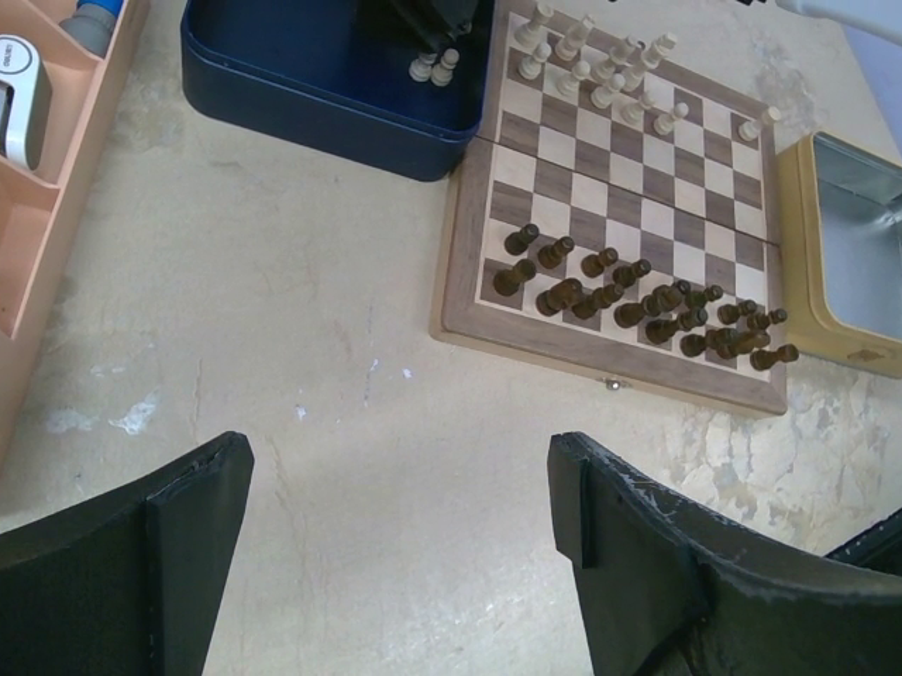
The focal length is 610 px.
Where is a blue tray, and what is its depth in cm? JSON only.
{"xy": [402, 130], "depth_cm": 37.3}
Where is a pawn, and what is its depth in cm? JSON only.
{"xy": [764, 358], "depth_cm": 45.6}
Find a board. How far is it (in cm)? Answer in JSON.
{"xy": [664, 197], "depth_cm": 47.1}
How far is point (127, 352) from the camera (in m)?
0.332
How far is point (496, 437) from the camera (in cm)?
39.9
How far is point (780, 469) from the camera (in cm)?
48.1
